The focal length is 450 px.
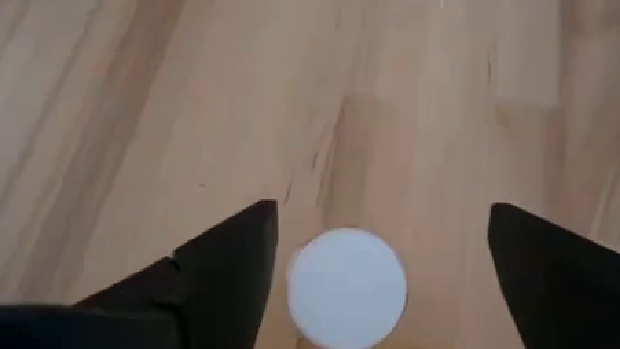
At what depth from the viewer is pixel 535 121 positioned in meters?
0.268

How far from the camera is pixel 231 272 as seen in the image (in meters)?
0.078

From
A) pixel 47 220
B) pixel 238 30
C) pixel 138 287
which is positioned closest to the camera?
pixel 138 287

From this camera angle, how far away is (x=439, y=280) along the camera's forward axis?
23.9cm

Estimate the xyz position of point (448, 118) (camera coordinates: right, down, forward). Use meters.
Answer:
(0.086, -0.034, 0.267)

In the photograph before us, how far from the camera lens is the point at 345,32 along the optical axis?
0.931 feet

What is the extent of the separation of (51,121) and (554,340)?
10.59 inches

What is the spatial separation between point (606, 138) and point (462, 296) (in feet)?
0.468

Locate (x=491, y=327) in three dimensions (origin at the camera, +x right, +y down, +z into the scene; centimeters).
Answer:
(9.7, 8.2, 23.2)

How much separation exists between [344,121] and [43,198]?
6.60 inches

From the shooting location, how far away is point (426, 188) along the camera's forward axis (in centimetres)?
25.4

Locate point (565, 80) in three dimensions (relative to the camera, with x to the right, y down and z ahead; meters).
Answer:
(0.170, -0.063, 0.278)

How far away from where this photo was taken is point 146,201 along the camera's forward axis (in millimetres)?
249

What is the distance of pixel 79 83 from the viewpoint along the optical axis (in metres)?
0.268

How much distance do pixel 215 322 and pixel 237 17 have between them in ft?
0.814

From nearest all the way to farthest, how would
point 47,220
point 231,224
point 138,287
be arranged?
point 138,287
point 231,224
point 47,220

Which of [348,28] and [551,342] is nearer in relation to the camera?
[551,342]

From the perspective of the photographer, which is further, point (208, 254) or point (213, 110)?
point (213, 110)

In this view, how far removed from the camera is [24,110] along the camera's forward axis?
26.2 centimetres

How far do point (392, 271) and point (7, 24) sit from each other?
27.0 centimetres

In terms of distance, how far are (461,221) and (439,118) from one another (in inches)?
2.54

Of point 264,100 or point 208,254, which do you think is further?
point 264,100

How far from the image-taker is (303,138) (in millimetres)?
262
